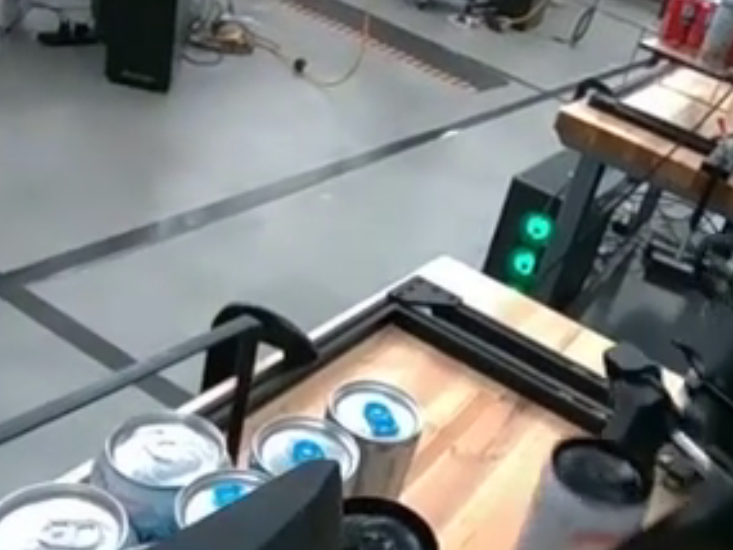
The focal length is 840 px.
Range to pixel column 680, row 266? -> Depth: 266.2 centimeters.
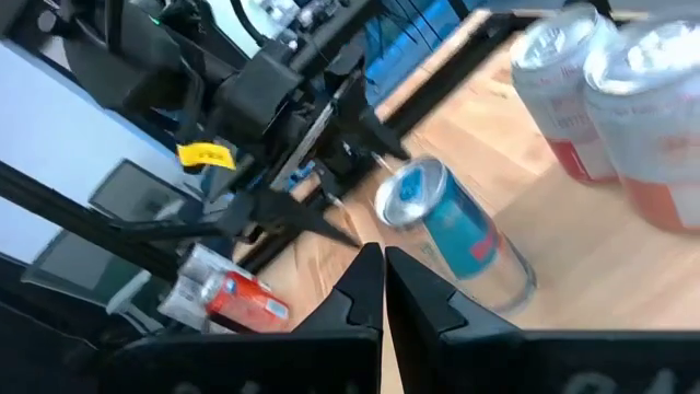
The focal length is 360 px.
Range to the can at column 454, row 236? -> Depth: 21.8 centimeters.
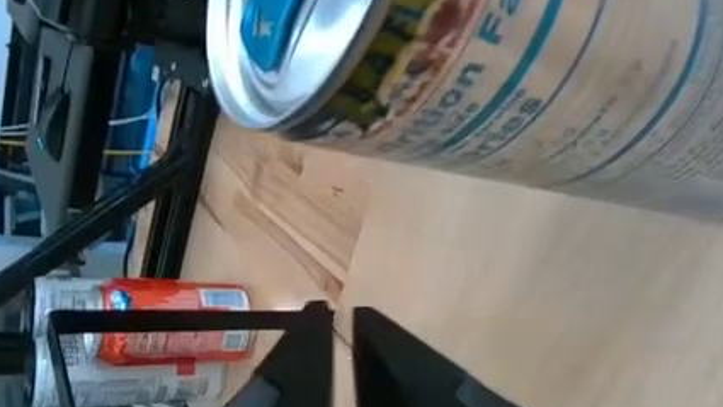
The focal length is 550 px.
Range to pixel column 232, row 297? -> Depth: 42.5 centimeters.
